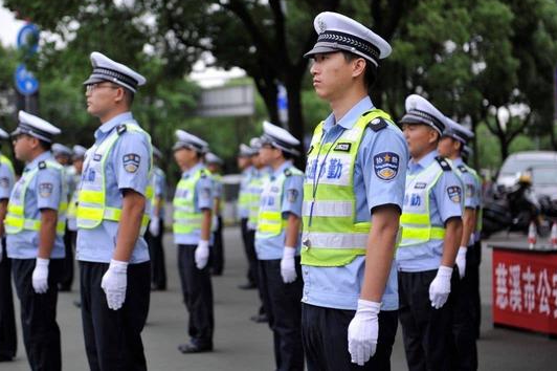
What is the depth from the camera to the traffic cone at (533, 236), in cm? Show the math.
Opposite edges: (532, 221), (532, 248)
Real size across the view ≈ 29.3 cm
Size in the image = 248 - 221 = 27 px
Focal length ≈ 1010 px
Distance from the camera = focal length × real size / size in the image = 1010 × 29.3 / 27 = 1096.0 cm
